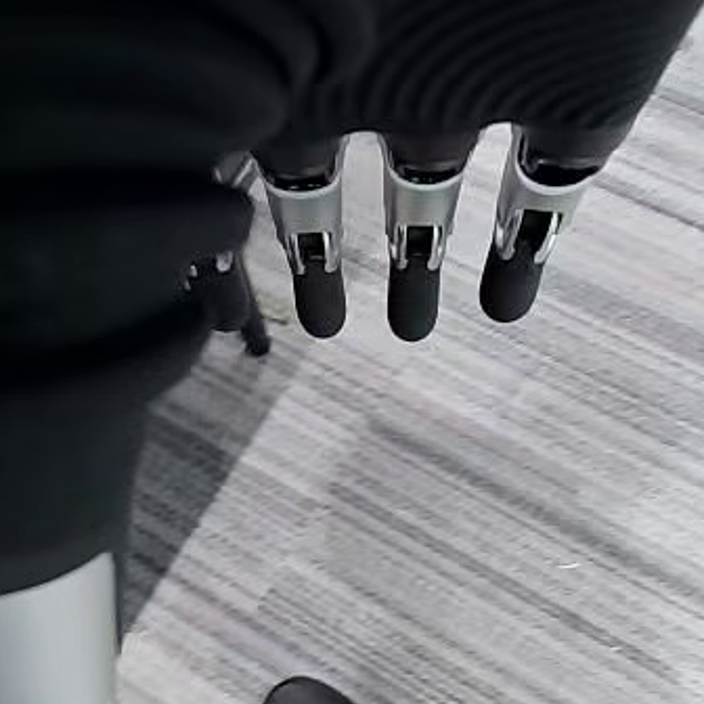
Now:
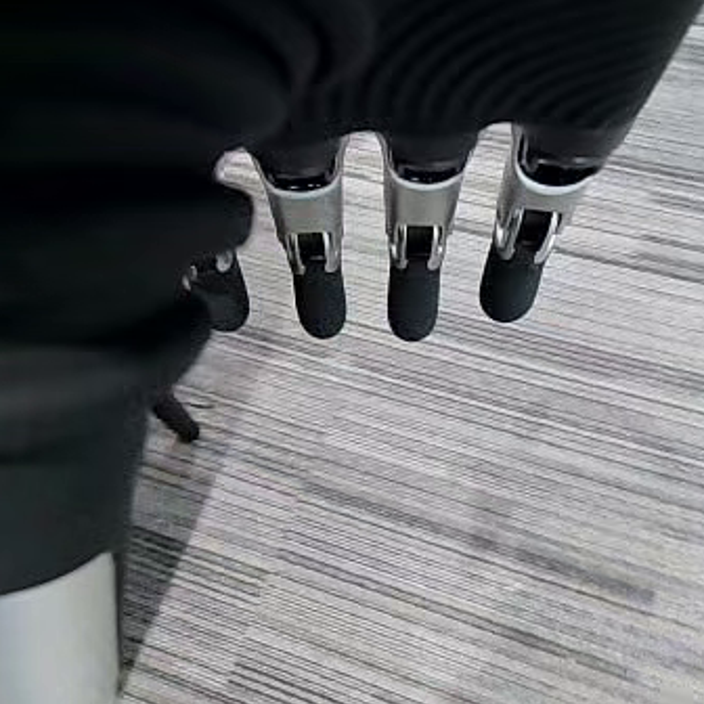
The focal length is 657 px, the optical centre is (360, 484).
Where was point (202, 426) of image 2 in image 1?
[273, 341]
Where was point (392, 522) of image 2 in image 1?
[455, 477]
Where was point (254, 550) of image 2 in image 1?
[306, 479]
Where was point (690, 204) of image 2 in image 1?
out of view
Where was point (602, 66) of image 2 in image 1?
on the gripper
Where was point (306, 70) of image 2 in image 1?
on the gripper
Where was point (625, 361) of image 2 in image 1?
out of view
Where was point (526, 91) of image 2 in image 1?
on the gripper
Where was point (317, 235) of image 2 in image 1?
on the gripper
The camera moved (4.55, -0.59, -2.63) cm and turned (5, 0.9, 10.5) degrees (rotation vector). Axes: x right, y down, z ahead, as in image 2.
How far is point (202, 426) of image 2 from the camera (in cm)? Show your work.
Same point in image 1: (273, 341)
Lens distortion: small
Corrected for the turn = (273, 341) rotated by (-5, -0.9, -10.5) degrees = (245, 418)
Disparity in x = 245 - 202 = 43 px
Pixels from centre = 245 - 360 = -115 px
Depth = (focal length · move right - pixels from centre · move ahead) / disparity = (657 · 4.55 - (-115) · (-2.63)) / 43 = (2989.35 - 302.45) / 43 = 2686.9 / 43 = 62.5 cm
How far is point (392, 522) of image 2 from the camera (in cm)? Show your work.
Same point in image 1: (455, 477)
Lens distortion: small
Corrected for the turn = (455, 477) rotated by (-5, -0.9, -10.5) degrees = (447, 518)
Disparity in x = 447 - 392 = 55 px
Pixels from centre = 447 - 360 = 87 px
Depth = (focal length · move right - pixels from centre · move ahead) / disparity = (657 · 4.55 - 87 · (-2.63)) / 55 = (2989.35 - (-228.81)) / 55 = 3218.16 / 55 = 58.5 cm
